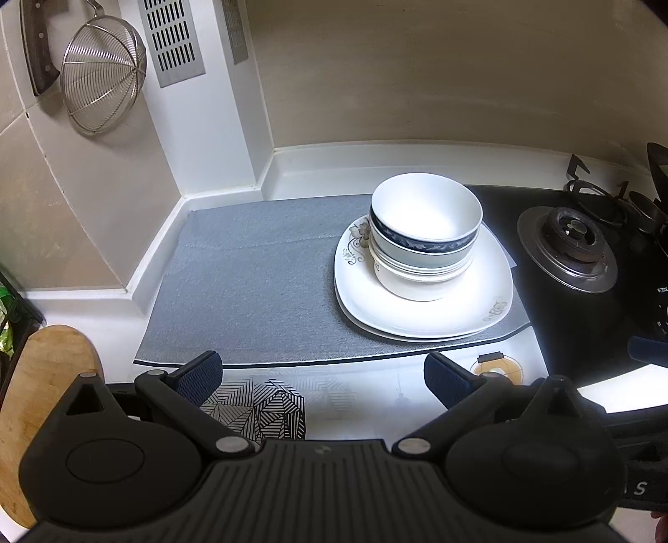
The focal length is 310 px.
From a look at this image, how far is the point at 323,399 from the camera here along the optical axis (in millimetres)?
262

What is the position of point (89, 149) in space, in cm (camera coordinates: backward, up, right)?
(-27.4, 16.1, -29.1)

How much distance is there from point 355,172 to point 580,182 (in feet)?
1.385

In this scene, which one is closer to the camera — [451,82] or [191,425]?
[191,425]

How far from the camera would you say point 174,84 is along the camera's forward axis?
36.7cm

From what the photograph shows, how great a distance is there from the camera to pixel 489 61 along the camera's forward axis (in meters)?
0.446

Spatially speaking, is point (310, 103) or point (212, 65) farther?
point (310, 103)

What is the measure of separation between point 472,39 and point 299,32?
0.333 m

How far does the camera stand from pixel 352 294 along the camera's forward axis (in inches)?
12.85

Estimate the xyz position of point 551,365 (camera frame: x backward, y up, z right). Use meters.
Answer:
(-0.253, -0.087, 0.233)

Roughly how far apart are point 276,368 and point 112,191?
0.321m

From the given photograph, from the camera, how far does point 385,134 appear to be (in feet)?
1.934

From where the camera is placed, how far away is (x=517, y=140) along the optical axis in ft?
1.850

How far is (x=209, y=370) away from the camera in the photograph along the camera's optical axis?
0.400 feet

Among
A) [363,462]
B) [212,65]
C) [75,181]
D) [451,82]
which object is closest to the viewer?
[363,462]

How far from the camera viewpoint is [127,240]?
0.372 metres

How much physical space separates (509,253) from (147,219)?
1.712 ft

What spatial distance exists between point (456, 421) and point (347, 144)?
1.943 ft

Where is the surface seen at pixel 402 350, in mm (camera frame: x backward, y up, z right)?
(-285, -66, 72)

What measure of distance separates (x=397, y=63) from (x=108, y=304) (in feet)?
2.110

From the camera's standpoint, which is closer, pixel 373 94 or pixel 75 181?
pixel 75 181

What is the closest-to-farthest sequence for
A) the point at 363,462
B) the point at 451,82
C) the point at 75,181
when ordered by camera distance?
the point at 363,462 → the point at 75,181 → the point at 451,82

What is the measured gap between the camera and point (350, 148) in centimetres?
56.4
